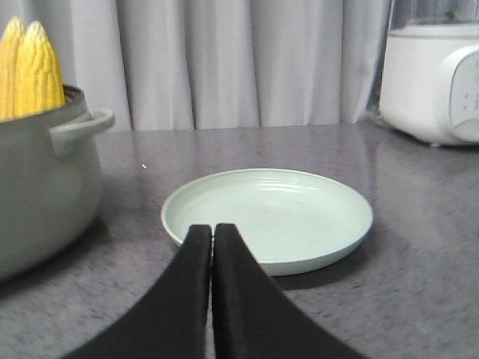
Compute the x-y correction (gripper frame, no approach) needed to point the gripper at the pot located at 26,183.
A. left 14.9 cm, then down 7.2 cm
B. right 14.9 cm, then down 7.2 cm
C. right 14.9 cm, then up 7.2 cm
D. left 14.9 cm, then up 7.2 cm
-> A.
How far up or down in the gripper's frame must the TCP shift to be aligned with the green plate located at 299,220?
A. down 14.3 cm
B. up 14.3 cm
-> A.
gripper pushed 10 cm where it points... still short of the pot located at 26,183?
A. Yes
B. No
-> A.
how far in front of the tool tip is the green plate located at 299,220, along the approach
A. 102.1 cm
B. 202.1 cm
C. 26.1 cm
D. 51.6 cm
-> C.
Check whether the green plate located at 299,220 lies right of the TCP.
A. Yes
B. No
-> A.
